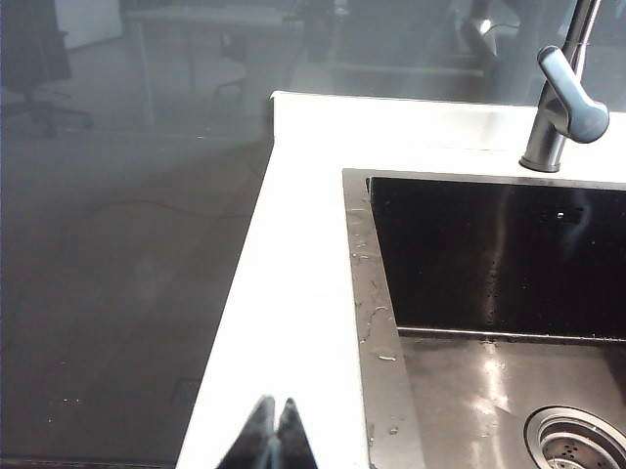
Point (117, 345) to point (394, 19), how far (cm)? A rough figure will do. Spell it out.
sixty-eight centimetres
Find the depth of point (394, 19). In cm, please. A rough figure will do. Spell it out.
fifty-five centimetres
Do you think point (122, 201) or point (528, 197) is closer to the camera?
point (528, 197)
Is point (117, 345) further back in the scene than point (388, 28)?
yes
